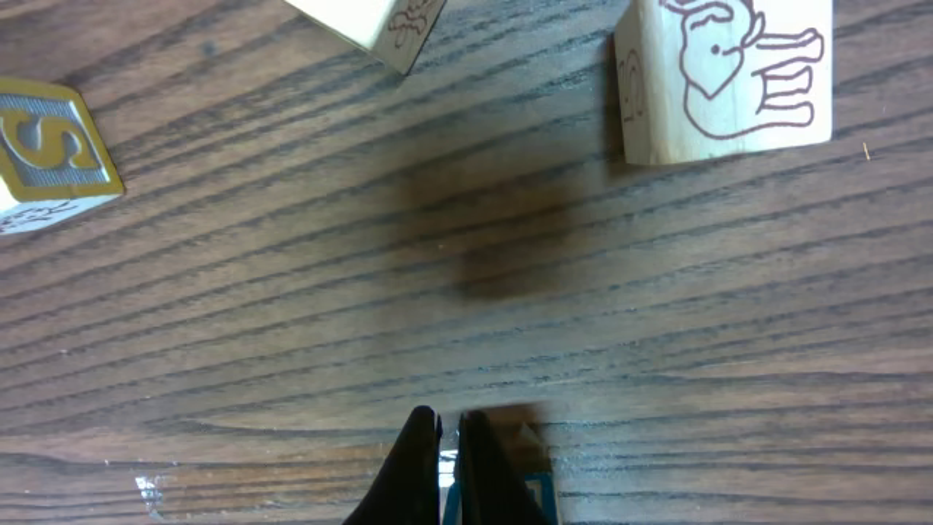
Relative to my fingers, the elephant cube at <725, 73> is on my right.
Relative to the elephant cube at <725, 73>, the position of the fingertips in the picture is lower.
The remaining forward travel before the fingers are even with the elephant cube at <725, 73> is 1.4 cm.
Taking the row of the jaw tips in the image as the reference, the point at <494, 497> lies below it.
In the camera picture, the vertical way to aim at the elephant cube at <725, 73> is up.
